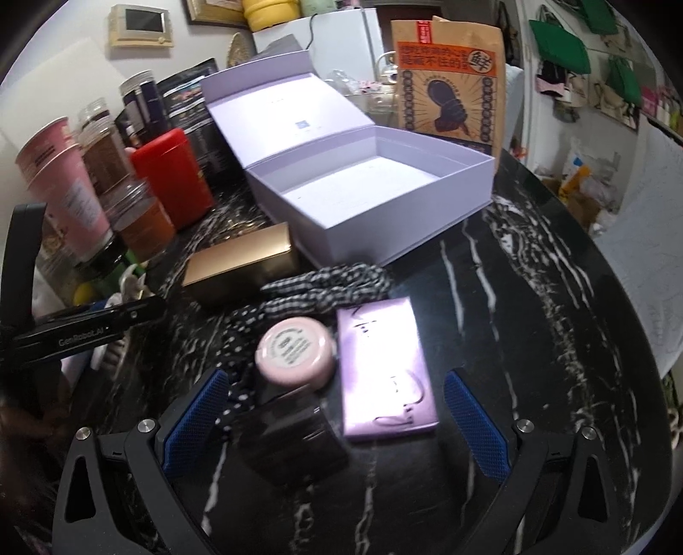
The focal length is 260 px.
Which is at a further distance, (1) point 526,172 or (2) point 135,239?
(1) point 526,172

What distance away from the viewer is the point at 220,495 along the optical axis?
0.372ft

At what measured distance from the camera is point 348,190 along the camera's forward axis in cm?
32.1

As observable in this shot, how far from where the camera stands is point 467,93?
0.240 m

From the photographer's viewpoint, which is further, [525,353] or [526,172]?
[526,172]

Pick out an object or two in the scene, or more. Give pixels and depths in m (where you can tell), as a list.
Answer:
- open lilac box [375, 205]
- gold box [243, 264]: 0.197 m
- scrunchies [328, 281]: 0.182 m
- purple palette [384, 367]: 0.143 m
- pink jar [294, 354]: 0.152 m
- dark box [294, 444]: 0.102 m

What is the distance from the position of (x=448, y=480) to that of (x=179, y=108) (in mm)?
606

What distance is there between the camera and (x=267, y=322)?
0.625 ft

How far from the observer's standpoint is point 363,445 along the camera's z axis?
128 mm

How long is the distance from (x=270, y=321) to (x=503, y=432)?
0.166 metres

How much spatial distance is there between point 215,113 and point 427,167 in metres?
0.355

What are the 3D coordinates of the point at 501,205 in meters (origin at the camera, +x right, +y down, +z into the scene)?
(0.196, -0.102, 0.256)

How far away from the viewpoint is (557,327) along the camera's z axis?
0.145 meters

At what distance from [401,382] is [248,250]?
0.154m

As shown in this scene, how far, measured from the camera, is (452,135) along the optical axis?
0.295 m

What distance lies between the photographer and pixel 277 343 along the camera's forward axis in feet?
0.522

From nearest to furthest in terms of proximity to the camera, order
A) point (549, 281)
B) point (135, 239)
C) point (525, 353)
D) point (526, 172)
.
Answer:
point (525, 353) → point (549, 281) → point (135, 239) → point (526, 172)

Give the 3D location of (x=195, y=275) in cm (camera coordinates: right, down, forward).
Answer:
(-12.0, -1.4, 20.2)
